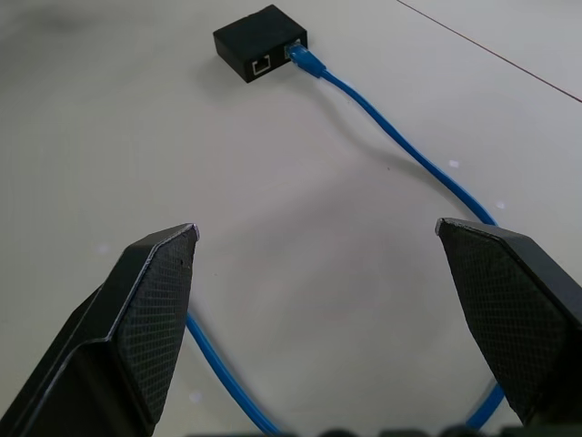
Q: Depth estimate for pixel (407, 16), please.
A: 0.282 m.
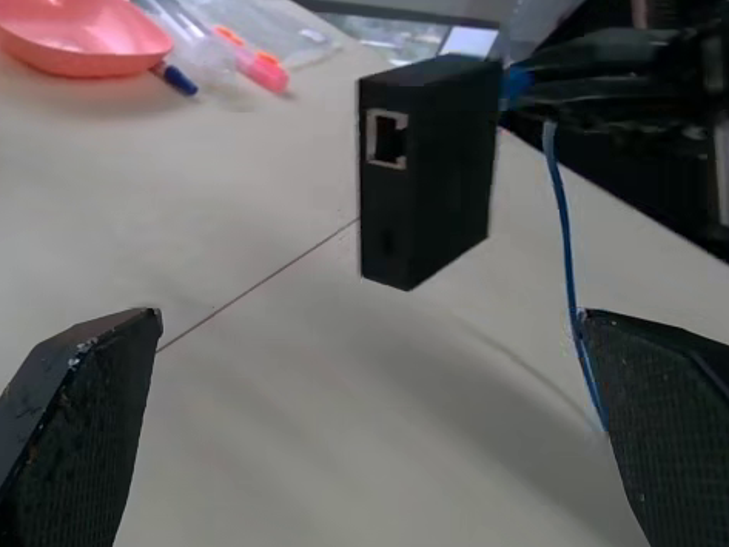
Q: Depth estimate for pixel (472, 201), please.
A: 0.191 m.
